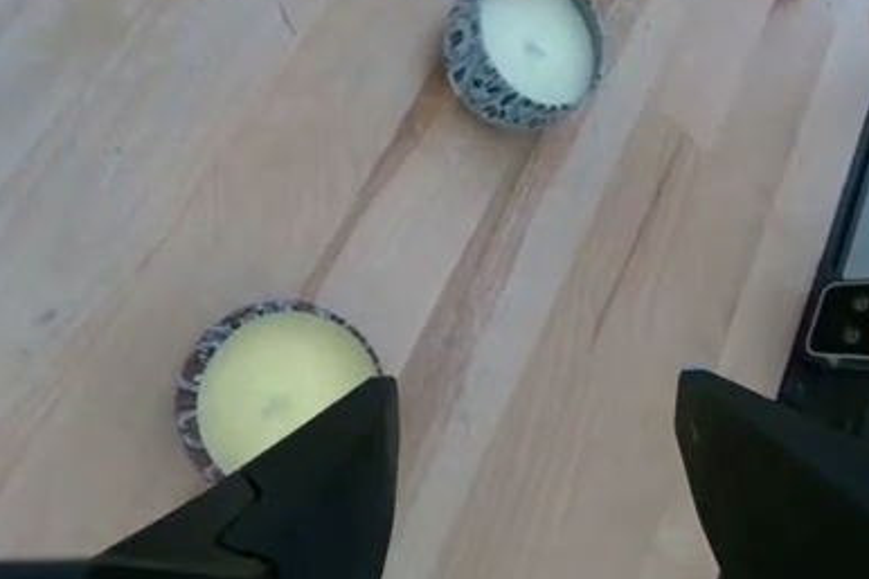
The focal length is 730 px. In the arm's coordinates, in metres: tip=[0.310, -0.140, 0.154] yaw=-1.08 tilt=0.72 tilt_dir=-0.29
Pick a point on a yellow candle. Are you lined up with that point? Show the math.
Yellow candle: at (273, 388)
Going straight down, the gripper lands at: (274, 385)
Error right in the image ≈ 0.000 m
Error up in the image ≈ 0.000 m
Image right, in the arm's axes = (cos(yaw), sin(yaw)) = (cos(-1.08), sin(-1.08)) = (0.471, -0.882)
Image up, in the arm's axes = (-sin(yaw), cos(yaw)) = (0.882, 0.471)
Move = error right × image right + error up × image up = 0.000 × (0.471, -0.882) + 0.000 × (0.882, 0.471) = (0.000, 0.000) m
New position = tip + move = (0.310, -0.140) + (0.000, 0.000) = (0.310, -0.140) m
Distance to move = √(0.000² + 0.000²) = 0.000 m
Lined up (within 0.02 m)? 0.000 < 0.02, so yes
